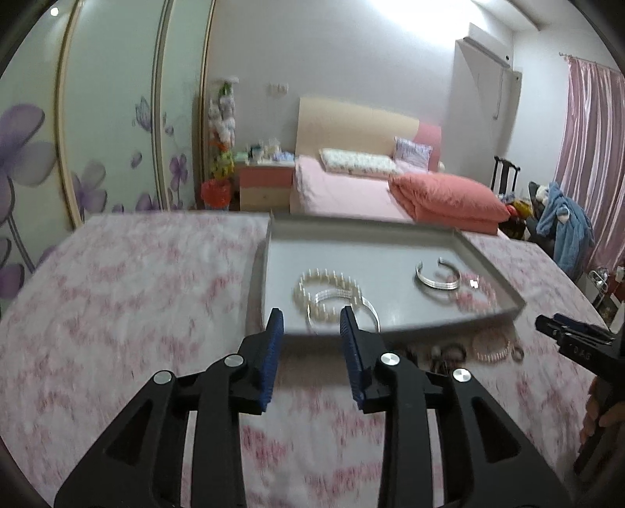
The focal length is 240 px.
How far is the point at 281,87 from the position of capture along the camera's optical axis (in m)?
1.743

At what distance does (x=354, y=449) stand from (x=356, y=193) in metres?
1.457

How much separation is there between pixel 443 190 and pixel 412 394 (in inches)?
52.92

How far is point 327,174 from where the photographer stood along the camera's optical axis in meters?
1.713

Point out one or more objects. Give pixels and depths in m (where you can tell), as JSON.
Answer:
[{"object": "pink bead bracelet", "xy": [475, 299]}, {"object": "pink-and-white patterned cloth", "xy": [137, 293], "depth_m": 0.215}, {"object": "grey tray", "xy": [391, 238], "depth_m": 0.365}, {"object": "thin silver bangle", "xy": [372, 311]}, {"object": "small pearl band", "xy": [490, 348]}, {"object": "little ring", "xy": [518, 354]}]

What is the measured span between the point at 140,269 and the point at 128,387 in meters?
0.164

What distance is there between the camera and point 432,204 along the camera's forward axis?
1.126 m

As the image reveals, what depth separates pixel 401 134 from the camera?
6.570ft

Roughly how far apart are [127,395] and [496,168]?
294.7cm

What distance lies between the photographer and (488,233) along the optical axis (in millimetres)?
1225

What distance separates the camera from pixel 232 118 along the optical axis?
1707 millimetres

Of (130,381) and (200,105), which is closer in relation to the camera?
(130,381)

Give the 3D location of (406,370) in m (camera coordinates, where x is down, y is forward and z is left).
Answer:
(0.037, 0.067, -0.030)

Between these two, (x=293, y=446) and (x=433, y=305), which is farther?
(x=433, y=305)

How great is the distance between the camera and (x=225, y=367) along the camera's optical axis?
6.8 centimetres

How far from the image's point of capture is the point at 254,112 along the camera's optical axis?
1836 mm

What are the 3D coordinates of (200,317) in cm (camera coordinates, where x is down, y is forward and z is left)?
(6.1, 20.8, 10.6)
